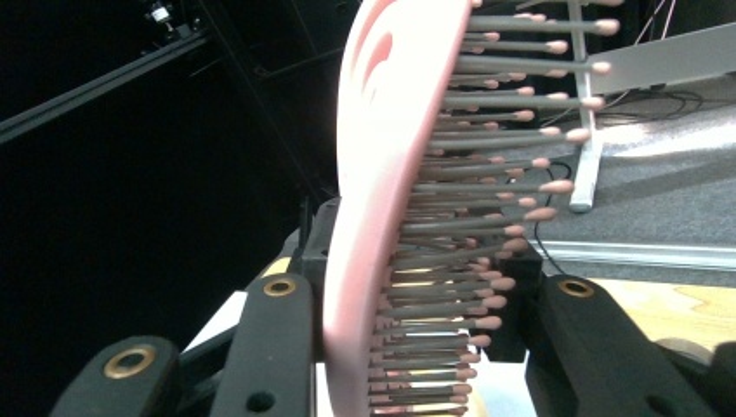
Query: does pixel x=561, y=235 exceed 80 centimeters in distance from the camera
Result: Yes
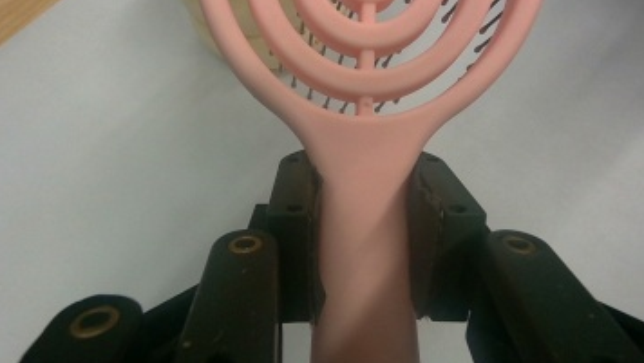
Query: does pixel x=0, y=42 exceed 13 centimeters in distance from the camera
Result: Yes
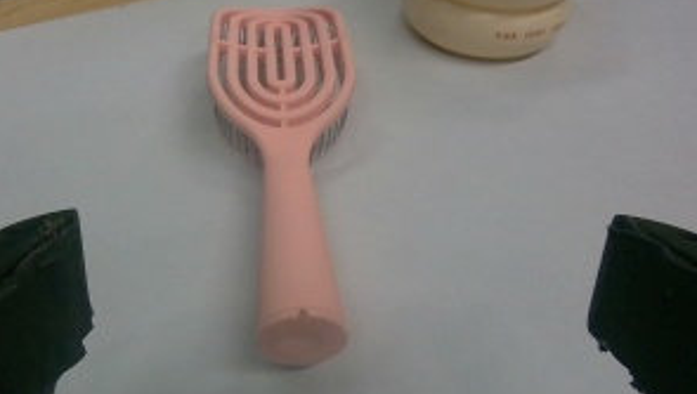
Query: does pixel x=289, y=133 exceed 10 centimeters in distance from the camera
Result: Yes
